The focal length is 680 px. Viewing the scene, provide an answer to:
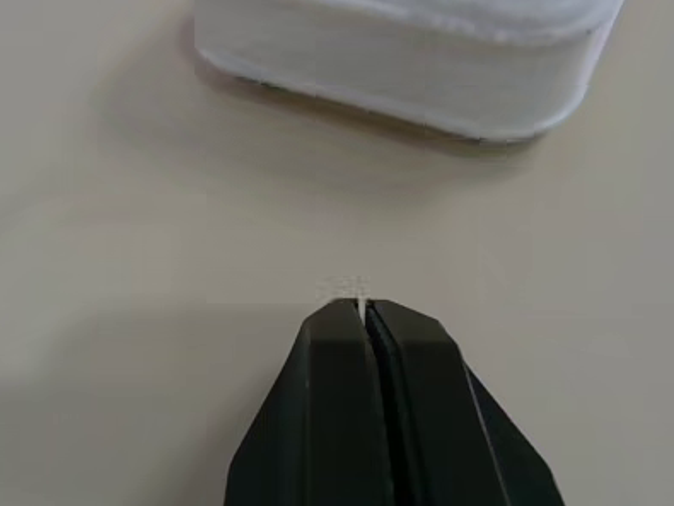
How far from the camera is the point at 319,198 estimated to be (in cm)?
12.2

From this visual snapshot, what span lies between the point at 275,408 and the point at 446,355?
19 mm

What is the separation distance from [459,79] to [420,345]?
60 mm

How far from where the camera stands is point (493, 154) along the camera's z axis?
128 millimetres

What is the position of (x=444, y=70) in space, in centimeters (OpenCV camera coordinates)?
(1.8, -3.1, 11.7)

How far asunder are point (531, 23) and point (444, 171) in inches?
1.17

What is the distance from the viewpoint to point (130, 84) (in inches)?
5.69

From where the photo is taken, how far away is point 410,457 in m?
0.063

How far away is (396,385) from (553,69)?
6.9 centimetres

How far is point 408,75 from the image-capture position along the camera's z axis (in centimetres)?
12.1

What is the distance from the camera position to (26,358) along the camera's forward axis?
0.104 metres

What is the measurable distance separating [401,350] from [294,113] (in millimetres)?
76

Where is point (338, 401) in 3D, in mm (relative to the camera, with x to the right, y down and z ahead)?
(0, 15, 67)

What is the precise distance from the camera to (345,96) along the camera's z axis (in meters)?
0.130

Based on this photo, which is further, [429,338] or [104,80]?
[104,80]

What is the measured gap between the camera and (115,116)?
13.8 centimetres

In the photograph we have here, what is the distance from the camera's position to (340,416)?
0.065m

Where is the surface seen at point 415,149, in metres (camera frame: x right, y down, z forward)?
(0.015, -0.020, 0.129)

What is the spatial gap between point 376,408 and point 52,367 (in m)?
0.060

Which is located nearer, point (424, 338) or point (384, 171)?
point (424, 338)
